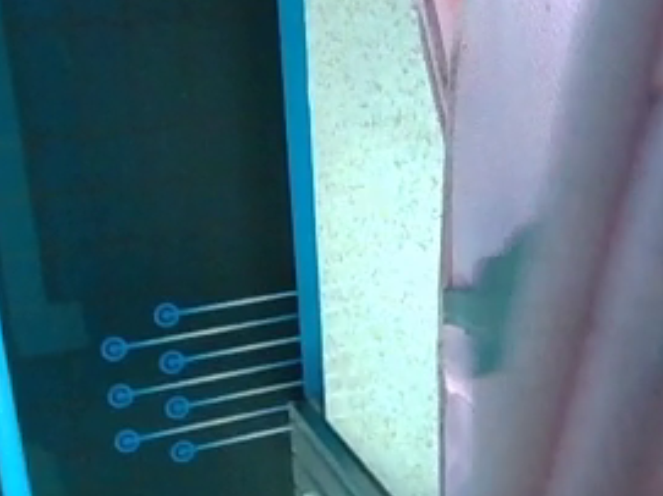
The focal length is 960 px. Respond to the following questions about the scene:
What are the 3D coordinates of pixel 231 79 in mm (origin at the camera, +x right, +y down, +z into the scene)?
(-68, -115, 664)

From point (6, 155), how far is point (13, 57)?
0.203 ft

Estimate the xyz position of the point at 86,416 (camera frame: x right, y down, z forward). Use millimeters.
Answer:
(-173, 120, 691)

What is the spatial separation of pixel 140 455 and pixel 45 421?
7.5 centimetres

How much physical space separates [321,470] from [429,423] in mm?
206

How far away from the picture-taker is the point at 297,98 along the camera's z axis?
2.156 ft

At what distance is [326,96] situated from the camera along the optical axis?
0.569 meters

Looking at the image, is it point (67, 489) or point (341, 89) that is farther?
point (67, 489)

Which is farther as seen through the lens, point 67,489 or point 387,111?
point 67,489

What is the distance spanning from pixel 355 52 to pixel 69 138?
22.1 cm

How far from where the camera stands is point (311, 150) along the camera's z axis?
0.655m

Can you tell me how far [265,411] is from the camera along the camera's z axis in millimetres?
741

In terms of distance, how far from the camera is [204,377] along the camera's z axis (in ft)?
2.344

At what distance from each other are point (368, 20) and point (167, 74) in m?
0.198

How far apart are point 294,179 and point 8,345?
22.5 centimetres

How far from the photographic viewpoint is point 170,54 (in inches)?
25.39

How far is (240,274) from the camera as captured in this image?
2.306ft

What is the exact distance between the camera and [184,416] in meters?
0.717

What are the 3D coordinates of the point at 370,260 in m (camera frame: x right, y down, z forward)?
(0.023, 0.007, 0.543)

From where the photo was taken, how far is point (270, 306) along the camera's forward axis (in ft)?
2.359
